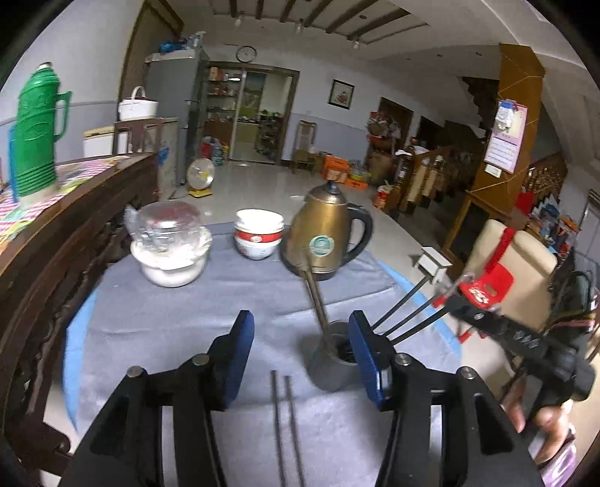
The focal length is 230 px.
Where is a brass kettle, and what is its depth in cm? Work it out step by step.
Location: (321, 227)
Edges: (292, 271), (351, 203)
Size in pixels = √((351 - 292)² + (271 - 203)²) = 90 px
True size ≈ 22.0 cm
Depth = focal length × true size / size in pixels = 230 × 22.0 / 90 = 56.2 cm
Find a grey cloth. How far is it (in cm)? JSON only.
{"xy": [142, 323], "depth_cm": 34.9}
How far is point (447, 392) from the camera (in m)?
0.061
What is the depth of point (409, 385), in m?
0.066
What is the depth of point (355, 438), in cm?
26.3
